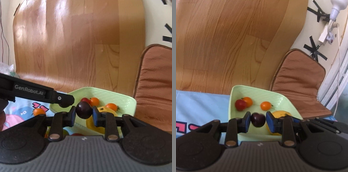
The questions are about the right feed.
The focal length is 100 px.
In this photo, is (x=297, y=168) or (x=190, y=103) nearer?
(x=297, y=168)

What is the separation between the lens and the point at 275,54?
1.167ft

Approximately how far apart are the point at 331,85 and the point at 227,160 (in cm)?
74.8

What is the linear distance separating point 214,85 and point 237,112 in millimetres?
138

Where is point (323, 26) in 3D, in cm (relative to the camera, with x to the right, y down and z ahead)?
(31.4, -30.6, 36.0)

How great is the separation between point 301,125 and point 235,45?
281 mm

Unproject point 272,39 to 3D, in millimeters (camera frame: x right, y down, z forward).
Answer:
(37, -158, 309)

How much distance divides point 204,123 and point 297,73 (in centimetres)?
40.3

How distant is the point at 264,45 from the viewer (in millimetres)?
317

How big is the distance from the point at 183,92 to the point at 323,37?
0.589 metres

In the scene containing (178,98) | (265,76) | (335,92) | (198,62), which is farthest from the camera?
(335,92)

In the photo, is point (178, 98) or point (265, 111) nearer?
point (178, 98)

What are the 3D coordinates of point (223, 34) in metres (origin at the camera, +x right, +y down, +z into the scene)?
(-0.109, -0.152, 0.244)

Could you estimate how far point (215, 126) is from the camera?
8.1 centimetres

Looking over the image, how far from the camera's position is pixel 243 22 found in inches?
9.46

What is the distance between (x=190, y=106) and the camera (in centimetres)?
19.6

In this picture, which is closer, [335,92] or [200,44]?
[200,44]

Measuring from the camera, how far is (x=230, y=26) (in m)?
0.237

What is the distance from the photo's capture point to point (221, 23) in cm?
22.1

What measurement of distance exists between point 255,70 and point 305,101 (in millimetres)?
287

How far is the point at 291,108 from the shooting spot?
27.6cm

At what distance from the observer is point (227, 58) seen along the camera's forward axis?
299mm

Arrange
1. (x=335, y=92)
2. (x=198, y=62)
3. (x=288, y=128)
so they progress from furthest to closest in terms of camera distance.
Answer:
(x=335, y=92) > (x=198, y=62) > (x=288, y=128)
